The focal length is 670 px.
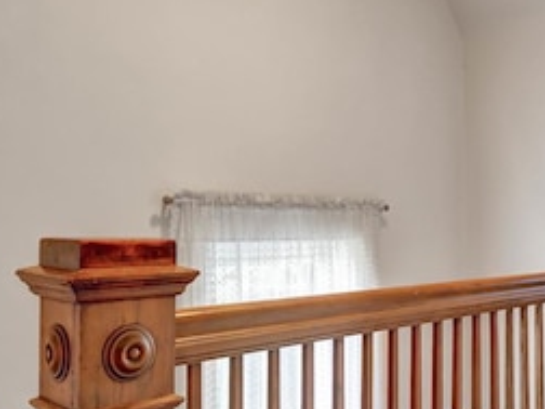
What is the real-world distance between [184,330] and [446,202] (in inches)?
101

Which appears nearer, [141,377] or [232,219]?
[141,377]

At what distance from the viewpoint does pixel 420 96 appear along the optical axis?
3392mm

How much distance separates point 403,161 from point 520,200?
637mm

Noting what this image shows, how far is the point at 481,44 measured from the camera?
350 cm

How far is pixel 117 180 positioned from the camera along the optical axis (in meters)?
2.37

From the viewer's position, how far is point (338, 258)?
294 centimetres

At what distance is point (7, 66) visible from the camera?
7.08 feet

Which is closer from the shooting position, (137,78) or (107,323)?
(107,323)

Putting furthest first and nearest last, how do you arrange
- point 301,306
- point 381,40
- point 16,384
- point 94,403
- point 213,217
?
point 381,40, point 213,217, point 16,384, point 301,306, point 94,403

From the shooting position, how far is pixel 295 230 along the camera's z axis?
2.80 meters

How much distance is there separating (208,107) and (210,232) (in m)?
0.47

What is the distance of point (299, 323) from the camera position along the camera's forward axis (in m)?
1.37

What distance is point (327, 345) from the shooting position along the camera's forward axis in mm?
2822

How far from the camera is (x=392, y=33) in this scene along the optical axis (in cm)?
327

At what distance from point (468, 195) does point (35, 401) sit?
287 cm

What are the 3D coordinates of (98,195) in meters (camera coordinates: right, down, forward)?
(-0.55, -0.03, 2.33)

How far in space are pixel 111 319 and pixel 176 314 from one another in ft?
0.52

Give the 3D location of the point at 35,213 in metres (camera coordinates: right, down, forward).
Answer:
(-0.70, 0.02, 2.20)

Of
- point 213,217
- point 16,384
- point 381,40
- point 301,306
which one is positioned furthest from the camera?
point 381,40

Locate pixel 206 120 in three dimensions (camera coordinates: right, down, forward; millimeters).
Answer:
(-230, -318, 2590)

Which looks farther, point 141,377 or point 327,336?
point 327,336

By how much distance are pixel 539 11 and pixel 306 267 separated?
1.75 metres
